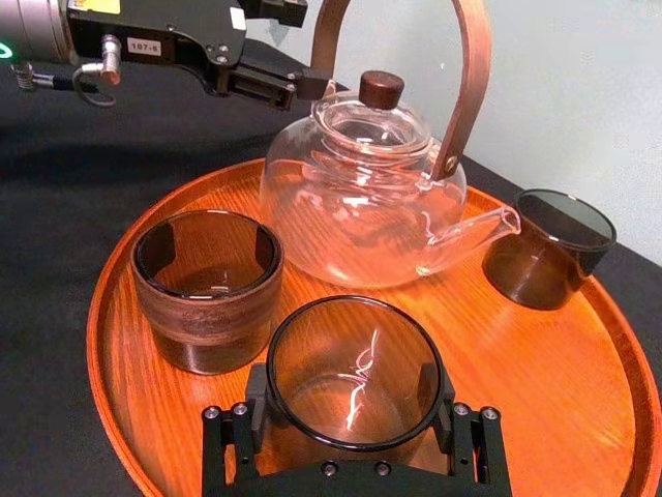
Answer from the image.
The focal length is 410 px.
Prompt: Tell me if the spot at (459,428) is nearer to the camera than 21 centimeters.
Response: Yes

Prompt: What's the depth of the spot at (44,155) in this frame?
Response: About 35.7 centimeters

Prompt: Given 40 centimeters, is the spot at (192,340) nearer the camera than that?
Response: Yes

